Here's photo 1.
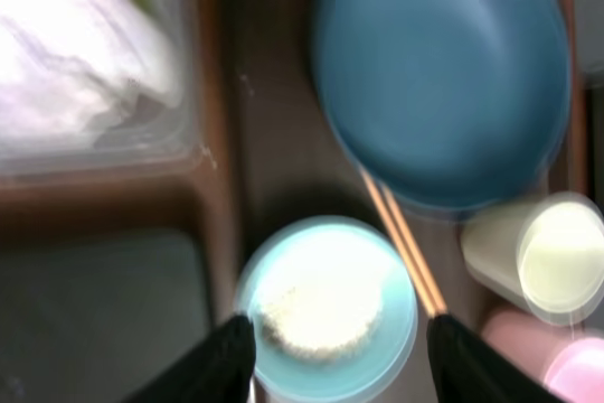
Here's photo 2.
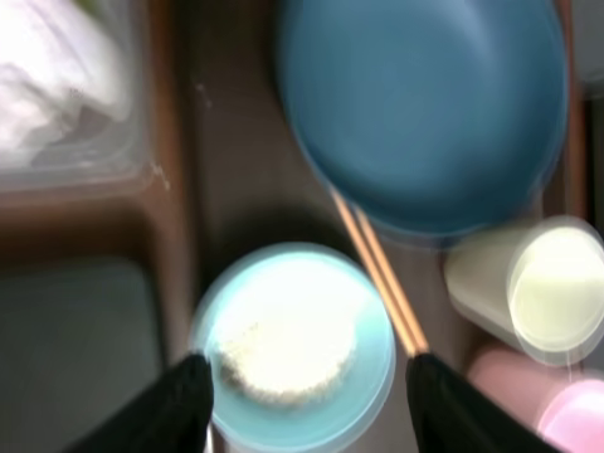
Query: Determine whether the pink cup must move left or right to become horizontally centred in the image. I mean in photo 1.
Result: left
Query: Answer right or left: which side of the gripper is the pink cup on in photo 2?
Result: right
